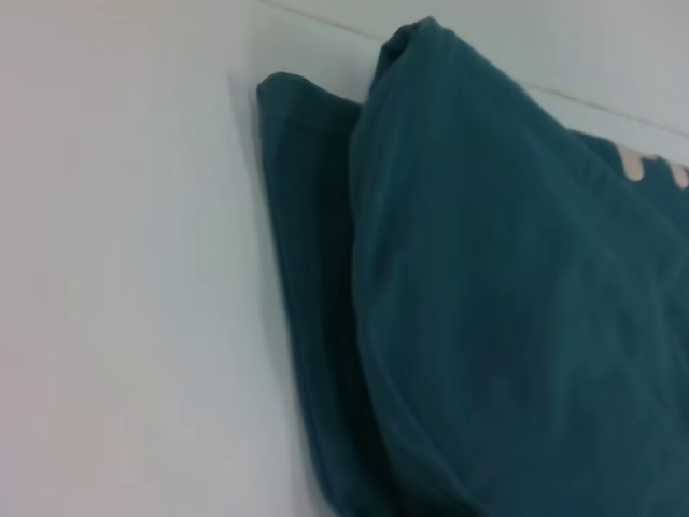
the depth at the blue shirt at (495, 303)? Use m.
Answer: 0.24 meters
camera to the spot at (562, 463) distance pls
Use m.
Answer: 0.23 meters
Check whether the spot at (606, 131) lies at a greater depth than the spot at (452, 79). (Y/N)
Answer: Y
Please report the distance between the lens and the spot at (505, 229). Use m.
Answer: 0.25 meters
What depth does the camera see the spot at (685, 180) at? Use m.
Answer: 0.39 meters
How far from the camera would you say the spot at (467, 157) is? Use m.
Answer: 0.25 meters
